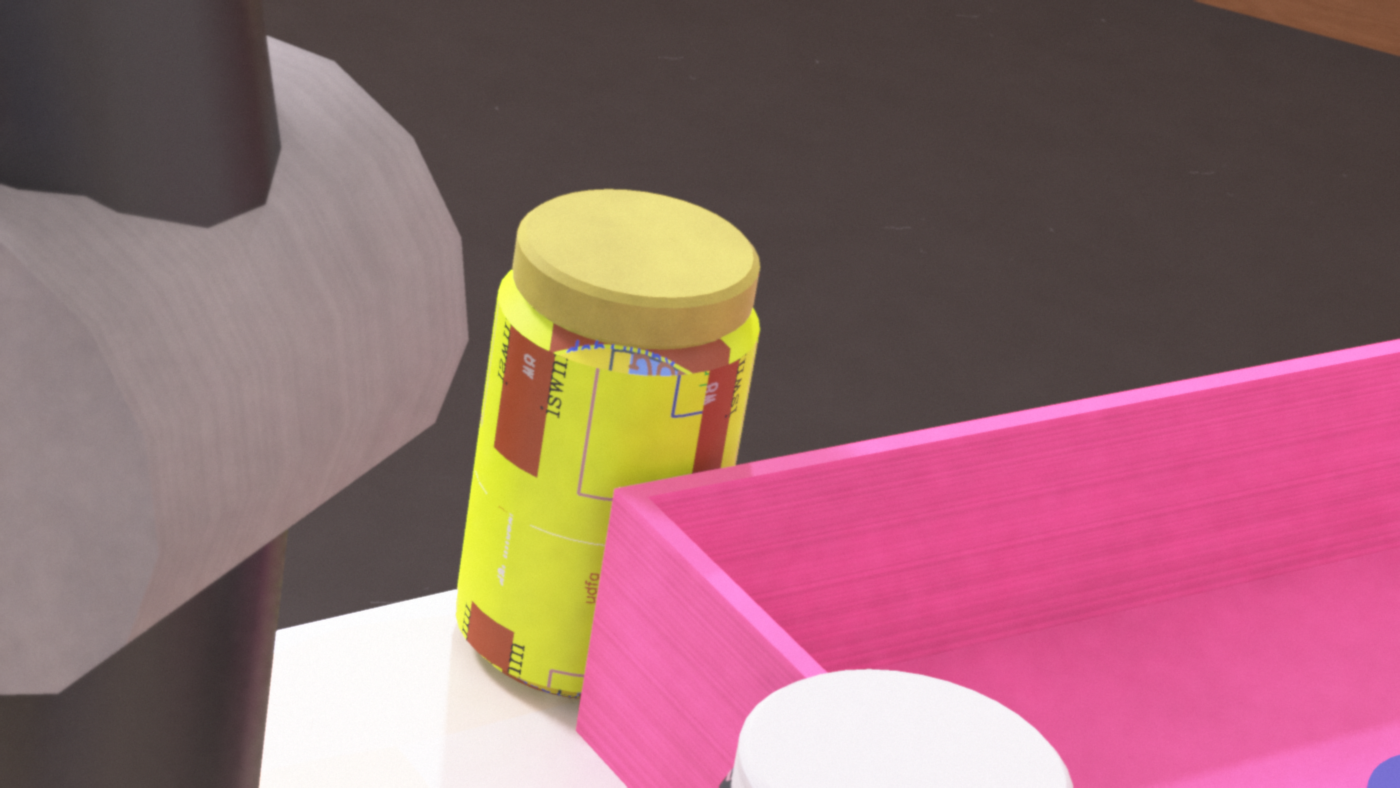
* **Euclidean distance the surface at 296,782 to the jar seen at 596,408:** 12.1 cm
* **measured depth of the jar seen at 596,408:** 92.6 cm
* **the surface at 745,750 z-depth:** 75.4 cm
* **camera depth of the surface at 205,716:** 72.9 cm
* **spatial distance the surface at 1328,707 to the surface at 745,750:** 31.5 cm
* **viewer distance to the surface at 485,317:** 276.0 cm
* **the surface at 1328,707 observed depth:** 102.2 cm
